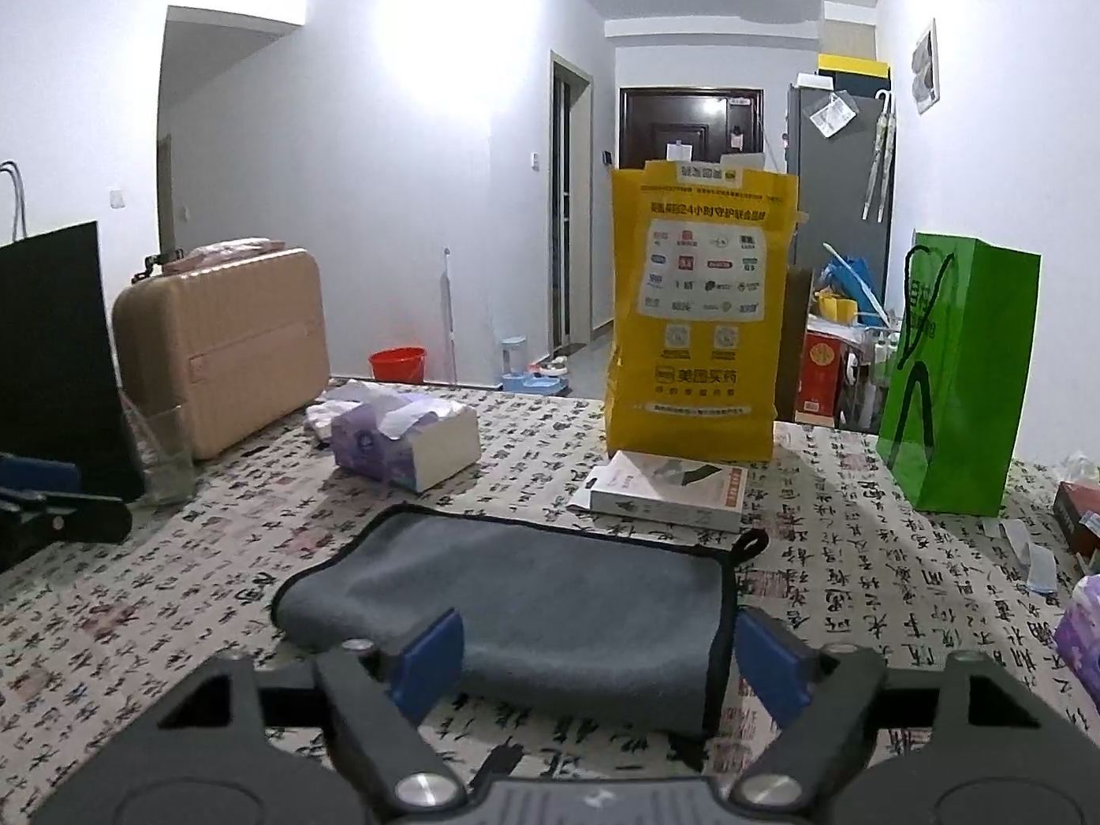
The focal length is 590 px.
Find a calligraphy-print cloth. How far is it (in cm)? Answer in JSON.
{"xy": [164, 588], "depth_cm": 37.8}
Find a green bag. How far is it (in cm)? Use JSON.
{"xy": [961, 368], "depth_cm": 45.4}
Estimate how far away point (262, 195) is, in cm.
291.5
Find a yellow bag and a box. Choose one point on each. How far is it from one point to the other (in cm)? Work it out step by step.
Yellow bag: pixel (702, 237), depth ~ 48.4 cm
Box: pixel (637, 485), depth ~ 50.9 cm
Gap in the image plane ~ 22.8 cm
Depth gap = 50.9 - 48.4 = 2.5 cm
Total distance = sqrt(gap in the image plane**2 + depth gap**2) = sqrt(22.8**2 + 2.5**2) = 22.9 cm
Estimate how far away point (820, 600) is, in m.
0.40
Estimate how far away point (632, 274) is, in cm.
54.2
